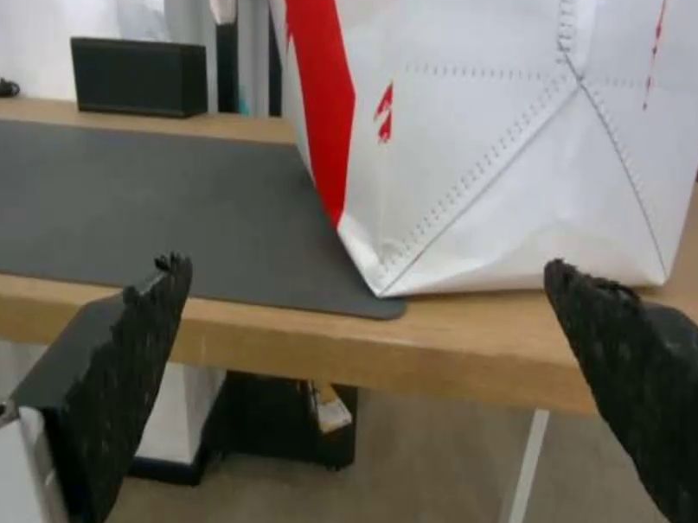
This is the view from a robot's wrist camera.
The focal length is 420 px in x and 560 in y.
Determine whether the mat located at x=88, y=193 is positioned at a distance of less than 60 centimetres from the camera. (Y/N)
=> Y
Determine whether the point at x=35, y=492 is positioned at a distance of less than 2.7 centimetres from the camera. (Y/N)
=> N
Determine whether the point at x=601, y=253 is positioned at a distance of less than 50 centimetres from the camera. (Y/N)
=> Y
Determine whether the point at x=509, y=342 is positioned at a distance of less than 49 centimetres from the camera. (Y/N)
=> Y
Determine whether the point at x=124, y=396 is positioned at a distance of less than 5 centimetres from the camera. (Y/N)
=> N
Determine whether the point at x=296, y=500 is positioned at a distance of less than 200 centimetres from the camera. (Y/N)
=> Y
